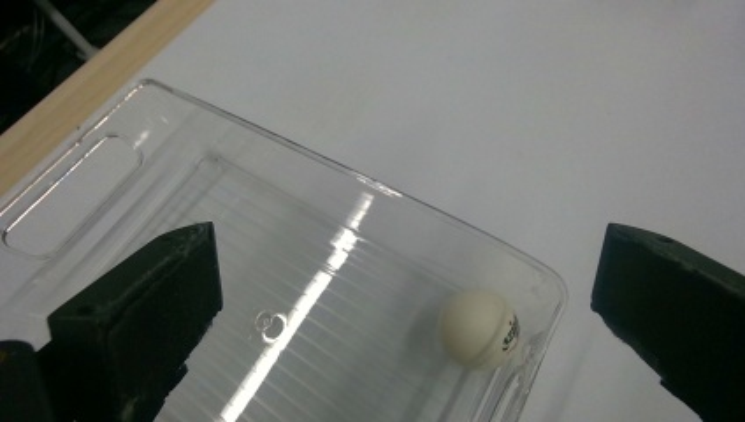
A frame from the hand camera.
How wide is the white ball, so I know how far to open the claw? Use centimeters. 3.7 centimeters.
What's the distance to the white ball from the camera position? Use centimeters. 17.9 centimeters.
